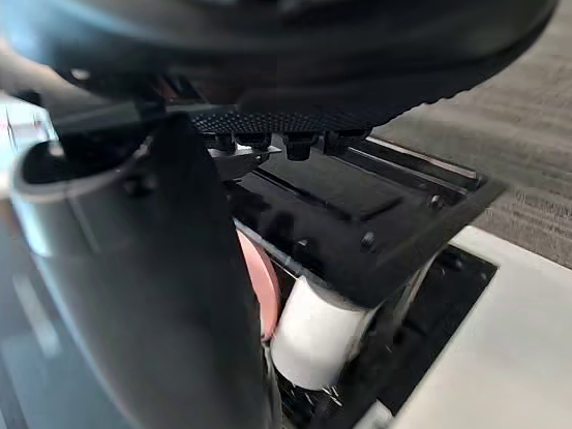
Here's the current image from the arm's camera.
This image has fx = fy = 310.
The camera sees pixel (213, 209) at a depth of 60 mm.
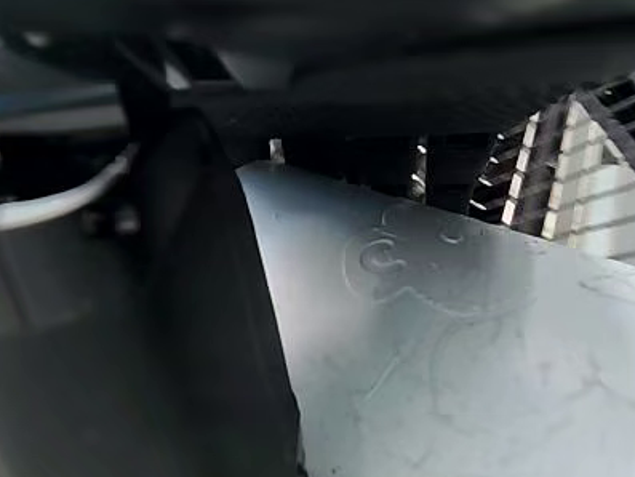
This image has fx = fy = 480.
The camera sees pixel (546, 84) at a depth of 64 mm.
